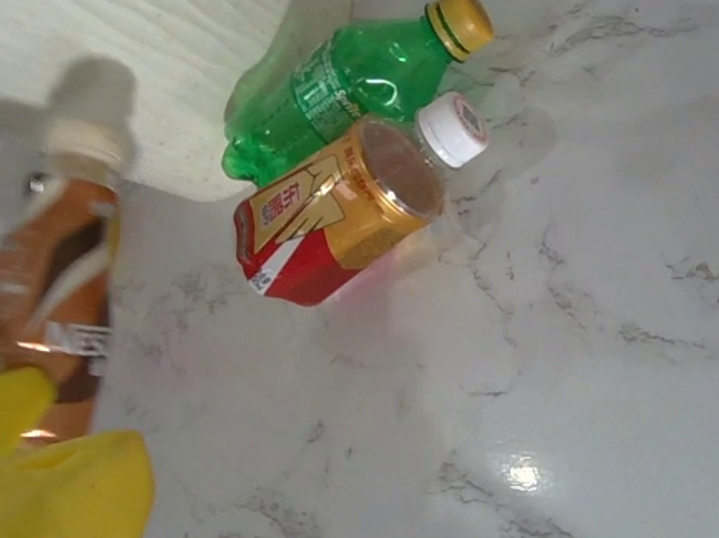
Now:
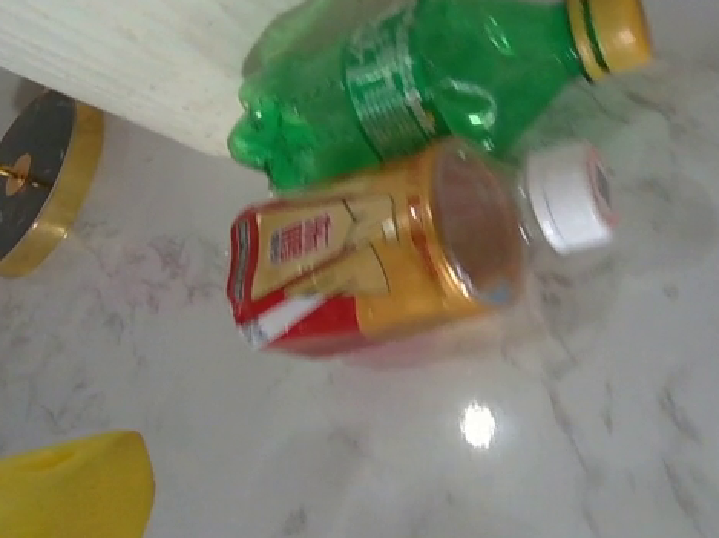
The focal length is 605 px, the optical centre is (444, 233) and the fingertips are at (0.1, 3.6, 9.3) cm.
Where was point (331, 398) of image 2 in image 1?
[328, 336]
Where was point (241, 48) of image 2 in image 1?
[221, 101]
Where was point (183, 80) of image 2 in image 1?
[182, 133]
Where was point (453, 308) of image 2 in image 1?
[391, 220]
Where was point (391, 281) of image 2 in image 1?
[345, 210]
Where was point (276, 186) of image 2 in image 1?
[260, 186]
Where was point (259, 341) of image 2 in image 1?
[265, 284]
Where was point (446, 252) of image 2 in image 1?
[379, 182]
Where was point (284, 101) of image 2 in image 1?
[256, 125]
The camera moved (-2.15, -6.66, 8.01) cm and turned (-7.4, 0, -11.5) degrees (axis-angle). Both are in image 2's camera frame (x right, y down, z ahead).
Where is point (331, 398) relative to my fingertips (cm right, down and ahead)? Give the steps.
In image 1: (328, 336)
Lens distortion: small
Without the rotation = (328, 336) rotated by (7.4, 0, 11.5) degrees = (319, 233)
Shift in y = 233 - 398 = -165 px
Pixels from centre = 233 - 233 = 0 px
Depth = (focal length * move down - pixels from centre * move ahead) / shift = (605 * (-6.66) - 0 * 8.01) / (-165) = (-4029.3 - 0) / (-165) = -4029.3 / (-165) = 24.4 cm
Right of the camera = (x - centre x) * depth / focal length = (331 - 444) * 24.4 / 605 = -4.6 cm
Down from the camera = (y - centre y) * depth / focal length = (398 - 233) * 24.4 / 605 = 6.7 cm
From the fingertips = (right, down, depth) - fingertips = (-4.6, 6.7, 24.4) - (0.1, 3.6, 9.3) = (-4.7, 3.1, 15.1) cm
Between the fingers? no
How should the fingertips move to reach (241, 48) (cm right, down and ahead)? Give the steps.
In image 1: (221, 101)
Lens distortion: small
Without the rotation = (221, 101) rotated by (7.4, 0, 11.5) degrees = (252, -28)
Shift in y = -28 - 48 = -76 px
Pixels from centre = -28 - 233 = -261 px
Depth = (focal length * move down - pixels from centre * move ahead) / shift = (605 * (-6.66) - (-261) * 8.01) / (-76) = (-4029.3 - (-2090.61)) / (-76) = -1938.69 / (-76) = 25.5 cm
Right of the camera = (x - centre x) * depth / focal length = (241 - 444) * 25.5 / 605 = -8.6 cm
Down from the camera = (y - centre y) * depth / focal length = (48 - 233) * 25.5 / 605 = -7.8 cm
From the fingertips = (right, down, depth) - fingertips = (-8.6, -7.8, 25.5) - (0.1, 3.6, 9.3) = (-8.7, -11.4, 16.2) cm
Between the fingers? no
